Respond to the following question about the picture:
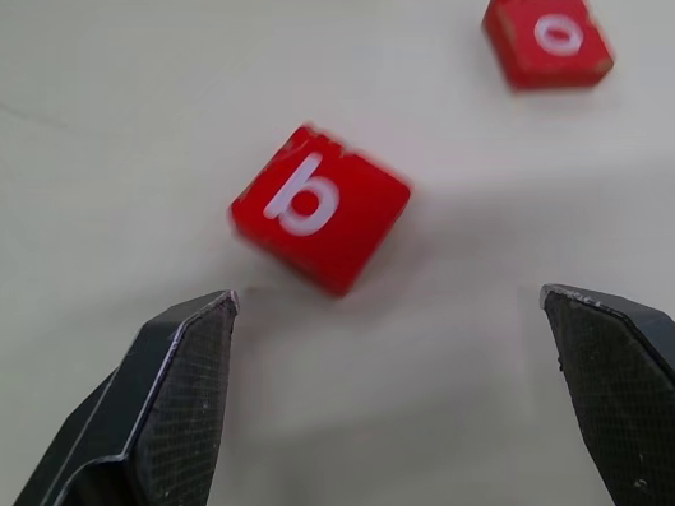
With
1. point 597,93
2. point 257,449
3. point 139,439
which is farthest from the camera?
point 597,93

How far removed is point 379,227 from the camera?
107 mm

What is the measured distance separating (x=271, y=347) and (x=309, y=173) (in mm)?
38

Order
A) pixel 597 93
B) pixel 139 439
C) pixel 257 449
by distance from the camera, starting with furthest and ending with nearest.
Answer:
1. pixel 597 93
2. pixel 257 449
3. pixel 139 439

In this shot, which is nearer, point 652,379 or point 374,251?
point 652,379

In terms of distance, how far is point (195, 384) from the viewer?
7.6 centimetres

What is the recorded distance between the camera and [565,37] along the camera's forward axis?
0.14 metres

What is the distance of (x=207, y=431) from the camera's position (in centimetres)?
7.9

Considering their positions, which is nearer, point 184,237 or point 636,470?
point 636,470

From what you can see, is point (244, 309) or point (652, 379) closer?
point (652, 379)

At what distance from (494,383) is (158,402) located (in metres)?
0.07

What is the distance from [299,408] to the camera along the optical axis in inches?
3.93

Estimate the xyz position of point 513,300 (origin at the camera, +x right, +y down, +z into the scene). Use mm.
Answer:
(39, 11, 111)

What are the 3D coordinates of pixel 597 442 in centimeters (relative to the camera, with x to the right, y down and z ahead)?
(4.4, 3.2, 8.2)

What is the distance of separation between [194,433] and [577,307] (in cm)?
6.8

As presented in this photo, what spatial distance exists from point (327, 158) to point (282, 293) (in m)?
0.03

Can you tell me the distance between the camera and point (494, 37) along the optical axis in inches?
5.63

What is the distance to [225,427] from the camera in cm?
9.6

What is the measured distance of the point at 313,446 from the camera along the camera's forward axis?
0.316 feet

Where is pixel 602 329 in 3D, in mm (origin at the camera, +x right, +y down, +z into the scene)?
(42, 12, 79)

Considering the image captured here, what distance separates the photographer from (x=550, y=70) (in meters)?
0.13

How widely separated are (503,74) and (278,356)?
100 mm

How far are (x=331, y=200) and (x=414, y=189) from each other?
2.6 cm
